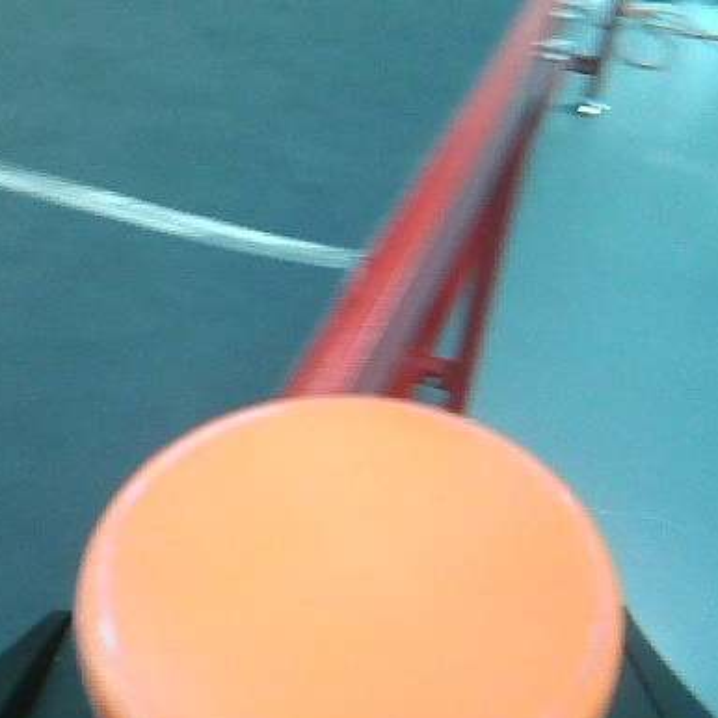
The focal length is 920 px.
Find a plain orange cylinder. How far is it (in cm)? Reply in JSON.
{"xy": [350, 605], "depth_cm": 8.2}
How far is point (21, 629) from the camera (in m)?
0.432
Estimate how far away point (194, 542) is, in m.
0.087
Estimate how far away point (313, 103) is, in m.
0.863
